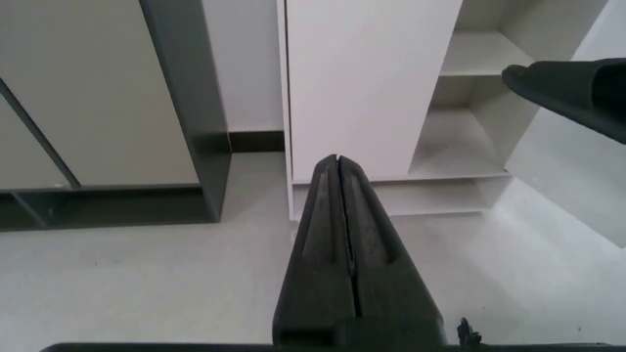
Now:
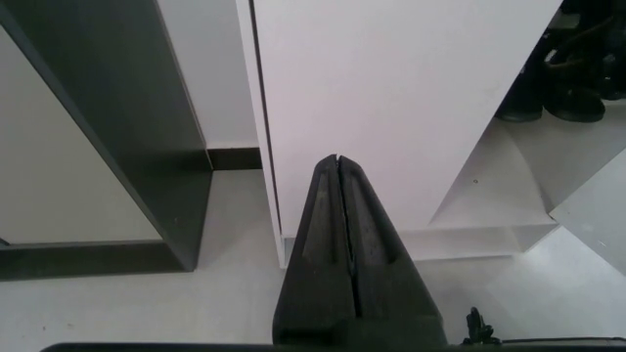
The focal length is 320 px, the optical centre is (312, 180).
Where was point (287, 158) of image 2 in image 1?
[300, 105]
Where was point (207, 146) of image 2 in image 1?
[229, 129]
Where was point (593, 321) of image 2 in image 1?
[547, 258]
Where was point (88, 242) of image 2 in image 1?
[142, 186]
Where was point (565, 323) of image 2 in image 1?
[525, 259]
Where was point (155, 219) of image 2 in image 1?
[197, 163]
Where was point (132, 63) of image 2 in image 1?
[189, 45]
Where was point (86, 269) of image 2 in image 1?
[131, 221]
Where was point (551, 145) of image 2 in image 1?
[500, 114]
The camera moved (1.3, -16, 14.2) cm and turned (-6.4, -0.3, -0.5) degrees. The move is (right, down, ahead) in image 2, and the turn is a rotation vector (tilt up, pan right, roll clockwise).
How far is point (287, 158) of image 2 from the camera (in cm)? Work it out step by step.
In image 1: (300, 105)
Lens distortion: small
With the camera's turn undone = (300, 105) rotated by (6.4, 0.3, 0.5) degrees = (302, 66)
Disparity in y = 66 − 158 = -92 px
Pixels from centre = 66 − 180 = -114 px
Depth = (focal length × move down − pixels from centre × move ahead) / disparity = (320 × (-16) − (-114) × 14.2) / (-92) = (-5120 − (-1618.8)) / (-92) = -3501.2 / (-92) = 38.1 cm
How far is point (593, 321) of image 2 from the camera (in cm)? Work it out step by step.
In image 1: (547, 258)
Lens distortion: small
With the camera's turn undone = (547, 258) rotated by (6.4, 0.3, 0.5) degrees = (544, 223)
Disparity in y = 223 − 321 = -98 px
Pixels from centre = 223 − 180 = 43 px
Depth = (focal length × move down − pixels from centre × move ahead) / disparity = (320 × (-16) − 43 × 14.2) / (-98) = (-5120 − 610.6) / (-98) = -5730.6 / (-98) = 58.5 cm
